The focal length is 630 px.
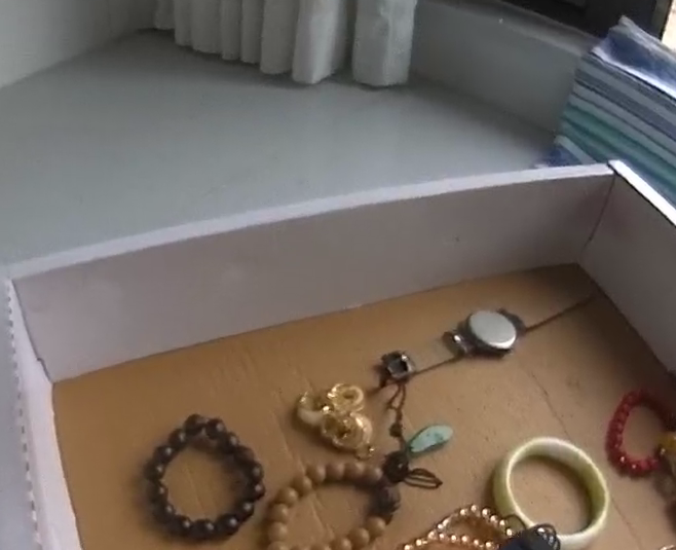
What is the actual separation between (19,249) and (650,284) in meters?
0.503

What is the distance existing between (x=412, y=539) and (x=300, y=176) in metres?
0.365

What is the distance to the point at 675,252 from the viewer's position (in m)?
0.429

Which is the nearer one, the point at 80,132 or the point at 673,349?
the point at 673,349

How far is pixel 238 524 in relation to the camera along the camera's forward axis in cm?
30.7

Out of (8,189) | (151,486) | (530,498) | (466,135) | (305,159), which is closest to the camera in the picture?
(151,486)

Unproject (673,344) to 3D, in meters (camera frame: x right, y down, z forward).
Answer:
(0.263, 0.045, 0.441)

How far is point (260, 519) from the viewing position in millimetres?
317

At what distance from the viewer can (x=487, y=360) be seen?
42.7 centimetres

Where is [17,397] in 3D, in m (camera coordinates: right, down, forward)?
(-0.137, 0.051, 0.244)

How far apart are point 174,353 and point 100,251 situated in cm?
9.7

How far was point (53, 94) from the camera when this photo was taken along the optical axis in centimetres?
68.4

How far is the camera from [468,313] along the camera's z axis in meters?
0.459

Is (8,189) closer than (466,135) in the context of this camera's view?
Yes

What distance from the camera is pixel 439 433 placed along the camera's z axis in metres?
0.369

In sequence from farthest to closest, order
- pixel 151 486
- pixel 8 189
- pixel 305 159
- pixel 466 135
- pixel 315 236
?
pixel 466 135, pixel 305 159, pixel 8 189, pixel 315 236, pixel 151 486

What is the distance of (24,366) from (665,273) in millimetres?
440

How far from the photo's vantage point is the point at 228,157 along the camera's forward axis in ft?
1.958

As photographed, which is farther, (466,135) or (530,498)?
(466,135)

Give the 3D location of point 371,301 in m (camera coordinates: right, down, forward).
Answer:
(0.024, 0.019, 0.454)

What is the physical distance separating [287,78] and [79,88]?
0.825 ft

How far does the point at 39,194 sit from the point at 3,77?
0.952 ft

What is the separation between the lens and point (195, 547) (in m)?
0.298
